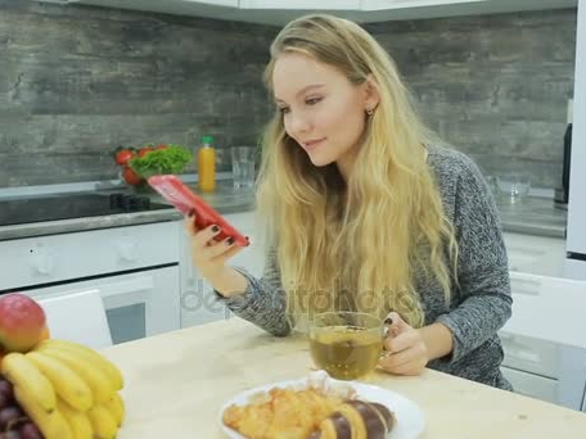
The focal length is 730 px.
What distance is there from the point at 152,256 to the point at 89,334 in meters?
1.06

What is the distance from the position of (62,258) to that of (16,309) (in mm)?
1386

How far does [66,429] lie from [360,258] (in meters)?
0.70

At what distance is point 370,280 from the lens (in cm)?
131

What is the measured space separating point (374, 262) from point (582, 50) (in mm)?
1033

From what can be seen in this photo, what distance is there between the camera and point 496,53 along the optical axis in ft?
9.21

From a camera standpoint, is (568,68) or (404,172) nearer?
(404,172)

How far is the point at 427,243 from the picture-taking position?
1.35 m

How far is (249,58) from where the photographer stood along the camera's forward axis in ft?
10.9

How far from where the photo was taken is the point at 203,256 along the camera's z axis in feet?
3.75

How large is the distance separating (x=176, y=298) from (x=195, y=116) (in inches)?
38.5

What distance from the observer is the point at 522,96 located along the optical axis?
275 cm

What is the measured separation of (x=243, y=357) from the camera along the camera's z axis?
1.18 m

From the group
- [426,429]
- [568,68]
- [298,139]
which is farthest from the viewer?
[568,68]

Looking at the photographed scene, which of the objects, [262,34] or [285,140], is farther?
[262,34]

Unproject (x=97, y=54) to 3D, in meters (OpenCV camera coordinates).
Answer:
(-0.75, -0.63, 2.80)

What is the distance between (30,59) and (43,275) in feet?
2.98

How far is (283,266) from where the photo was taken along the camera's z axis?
4.62 feet

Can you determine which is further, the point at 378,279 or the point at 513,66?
the point at 513,66

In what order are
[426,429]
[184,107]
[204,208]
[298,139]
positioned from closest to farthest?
[426,429] < [204,208] < [298,139] < [184,107]

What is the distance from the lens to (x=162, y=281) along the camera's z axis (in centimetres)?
242

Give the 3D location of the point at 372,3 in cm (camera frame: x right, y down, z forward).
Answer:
(30, -81, 274)

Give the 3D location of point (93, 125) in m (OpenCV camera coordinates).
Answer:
(-0.77, -0.36, 2.82)
